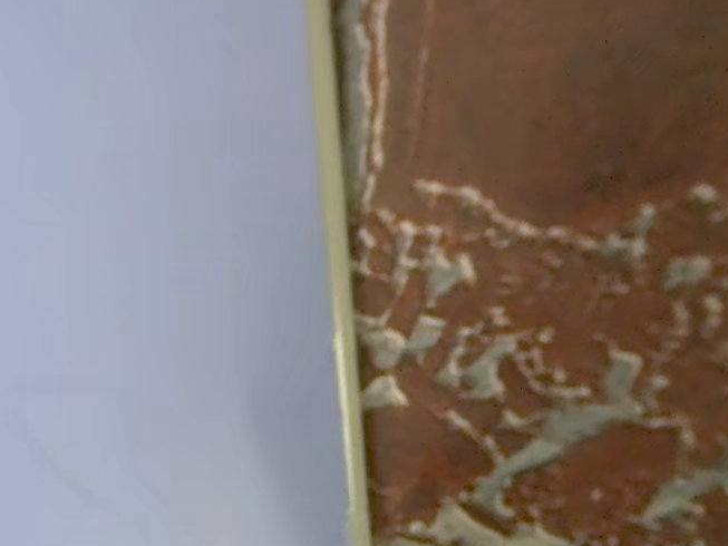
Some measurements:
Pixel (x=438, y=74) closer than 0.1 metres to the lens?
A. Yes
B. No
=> A
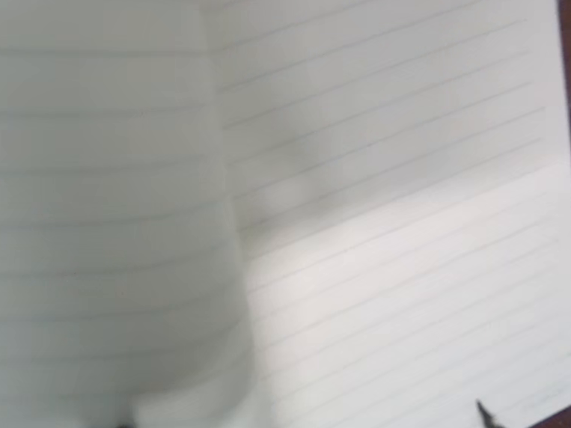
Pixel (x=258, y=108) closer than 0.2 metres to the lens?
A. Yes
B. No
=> A
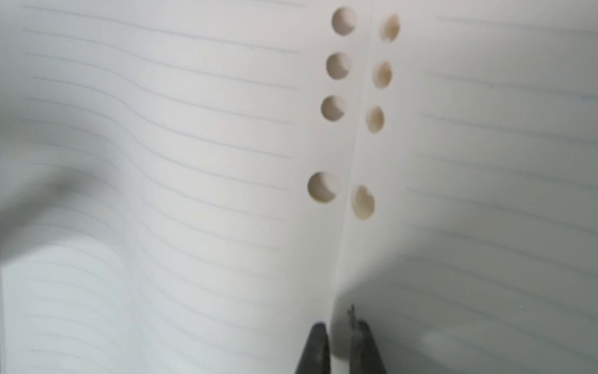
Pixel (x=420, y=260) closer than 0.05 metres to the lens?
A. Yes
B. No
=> B
